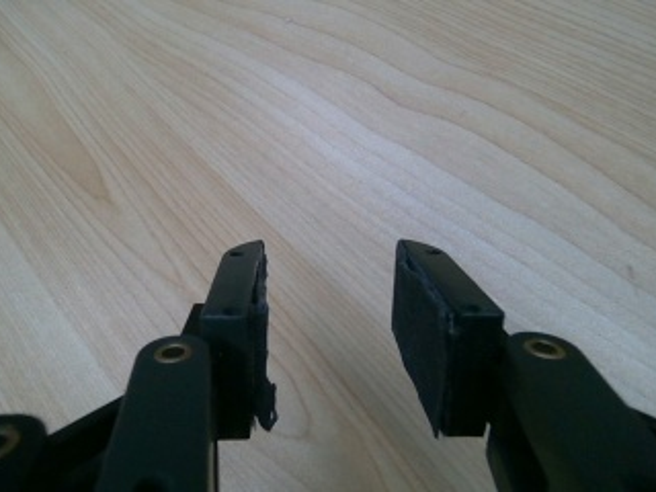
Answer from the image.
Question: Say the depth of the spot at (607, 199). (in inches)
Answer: 6.0 inches

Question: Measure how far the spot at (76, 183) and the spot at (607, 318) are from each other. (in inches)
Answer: 7.7 inches

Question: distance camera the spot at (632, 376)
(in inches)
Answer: 5.1 inches

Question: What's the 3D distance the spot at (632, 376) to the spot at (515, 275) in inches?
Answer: 1.6 inches

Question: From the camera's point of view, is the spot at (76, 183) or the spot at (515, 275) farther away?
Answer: The spot at (76, 183)

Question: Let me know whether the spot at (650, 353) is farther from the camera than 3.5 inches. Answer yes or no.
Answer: Yes

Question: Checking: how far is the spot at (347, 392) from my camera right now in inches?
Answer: 5.3 inches

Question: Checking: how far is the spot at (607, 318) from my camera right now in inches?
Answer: 5.4 inches

